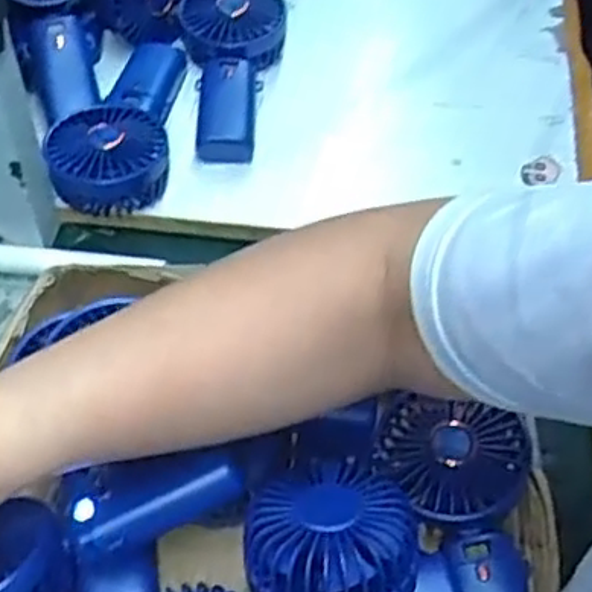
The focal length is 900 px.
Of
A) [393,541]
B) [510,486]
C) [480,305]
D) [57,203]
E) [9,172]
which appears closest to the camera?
[480,305]

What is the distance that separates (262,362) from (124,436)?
0.230ft

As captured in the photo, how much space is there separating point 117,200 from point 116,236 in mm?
40

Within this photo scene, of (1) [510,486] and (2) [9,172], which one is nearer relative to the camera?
(1) [510,486]

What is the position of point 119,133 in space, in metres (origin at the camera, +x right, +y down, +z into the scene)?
(-0.124, -0.114, 0.632)

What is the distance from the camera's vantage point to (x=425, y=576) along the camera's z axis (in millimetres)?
457

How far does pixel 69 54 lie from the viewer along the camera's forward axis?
675mm

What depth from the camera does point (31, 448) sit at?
0.385 m

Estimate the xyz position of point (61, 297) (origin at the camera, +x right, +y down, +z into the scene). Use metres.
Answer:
(-0.144, 0.001, 0.550)

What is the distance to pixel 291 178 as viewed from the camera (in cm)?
103.1

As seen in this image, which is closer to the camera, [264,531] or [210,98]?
[264,531]

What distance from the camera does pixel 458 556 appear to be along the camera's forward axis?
0.480 meters

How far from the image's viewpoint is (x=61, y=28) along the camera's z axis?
682mm

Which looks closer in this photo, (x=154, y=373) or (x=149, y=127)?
(x=154, y=373)

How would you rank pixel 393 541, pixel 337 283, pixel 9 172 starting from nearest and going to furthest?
pixel 337 283
pixel 393 541
pixel 9 172

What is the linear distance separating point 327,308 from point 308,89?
1.937ft

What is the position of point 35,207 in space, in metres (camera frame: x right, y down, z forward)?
(-0.174, -0.059, 0.599)

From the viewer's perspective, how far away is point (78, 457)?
0.394 m

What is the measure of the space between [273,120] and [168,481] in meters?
0.577

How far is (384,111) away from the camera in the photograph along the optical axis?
1032 millimetres

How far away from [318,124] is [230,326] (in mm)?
642

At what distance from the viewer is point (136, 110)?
26.05 inches

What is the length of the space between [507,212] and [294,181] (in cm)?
68.2
